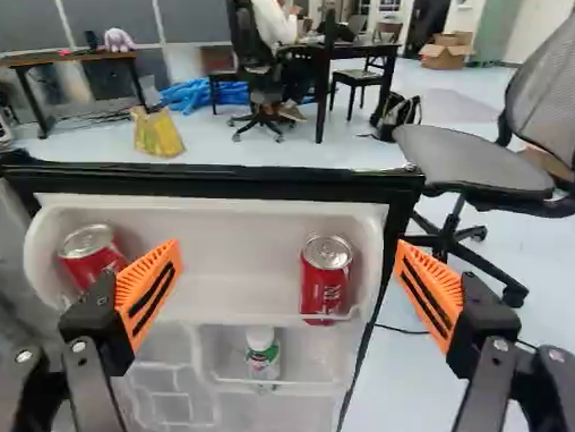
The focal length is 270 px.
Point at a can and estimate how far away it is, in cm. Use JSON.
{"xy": [326, 256], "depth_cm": 28.9}
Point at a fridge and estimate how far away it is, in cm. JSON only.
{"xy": [240, 222], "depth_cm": 31.6}
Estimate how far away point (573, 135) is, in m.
0.76
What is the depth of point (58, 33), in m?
2.54
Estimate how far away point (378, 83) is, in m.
2.71
